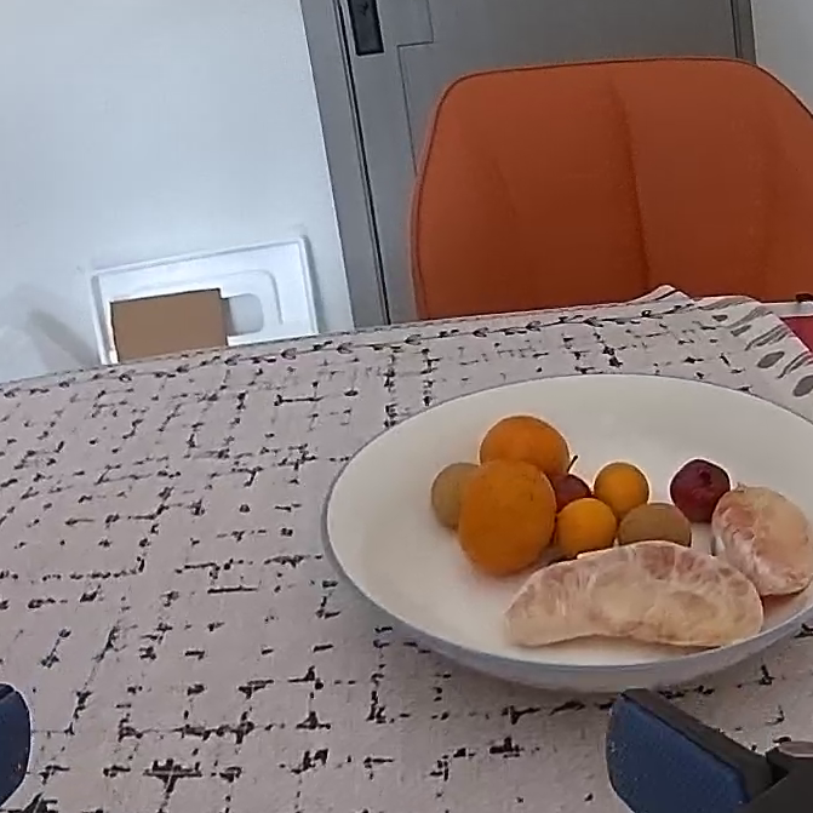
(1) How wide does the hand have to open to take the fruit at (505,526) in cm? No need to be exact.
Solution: Best guess: 4 centimeters.
